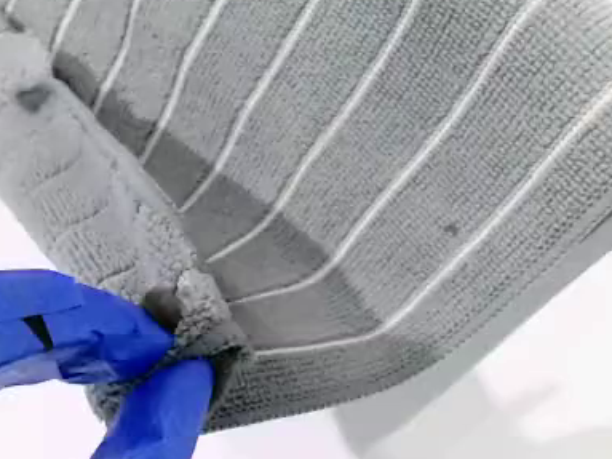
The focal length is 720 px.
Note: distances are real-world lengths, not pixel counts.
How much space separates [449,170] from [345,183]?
2.5cm

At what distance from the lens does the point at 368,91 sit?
0.17 m

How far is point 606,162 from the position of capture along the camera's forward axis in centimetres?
14.3

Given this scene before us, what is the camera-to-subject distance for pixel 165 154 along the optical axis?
0.20 meters

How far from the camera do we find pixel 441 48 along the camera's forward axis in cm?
15.7

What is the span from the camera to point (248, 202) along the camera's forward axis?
188mm

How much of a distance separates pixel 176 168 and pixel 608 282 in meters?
0.11

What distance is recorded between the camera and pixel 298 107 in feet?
0.58

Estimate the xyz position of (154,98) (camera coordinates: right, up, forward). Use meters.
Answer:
(-0.042, 0.036, 0.200)

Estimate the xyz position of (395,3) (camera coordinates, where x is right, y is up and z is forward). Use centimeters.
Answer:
(1.9, 4.8, 16.1)

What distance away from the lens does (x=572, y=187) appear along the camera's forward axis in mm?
146

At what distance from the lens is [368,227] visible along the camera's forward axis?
17.0 centimetres

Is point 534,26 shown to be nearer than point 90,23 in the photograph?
Yes

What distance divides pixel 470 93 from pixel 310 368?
6.8 cm

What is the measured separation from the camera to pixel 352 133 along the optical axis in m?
0.17

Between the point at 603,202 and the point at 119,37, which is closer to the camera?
the point at 603,202

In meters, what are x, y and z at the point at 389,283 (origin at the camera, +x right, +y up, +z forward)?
(0.019, -0.013, 0.168)

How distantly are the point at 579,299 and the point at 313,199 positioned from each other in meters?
0.06

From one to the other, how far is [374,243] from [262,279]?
31mm

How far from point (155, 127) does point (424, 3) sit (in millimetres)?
82
